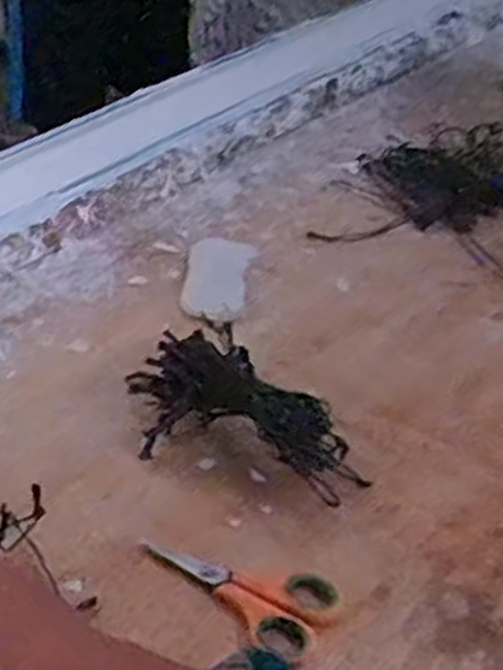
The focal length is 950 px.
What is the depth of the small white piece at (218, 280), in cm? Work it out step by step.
Edges: (225, 238), (207, 320)
Actual size ~ 7.0 cm
Apparent size = sqrt((225 - 207)**2 + (320 - 238)**2) = 84 px
Depth = focal length * actual size / apparent size = 950 * 7.0 / 84 = 79.2 cm
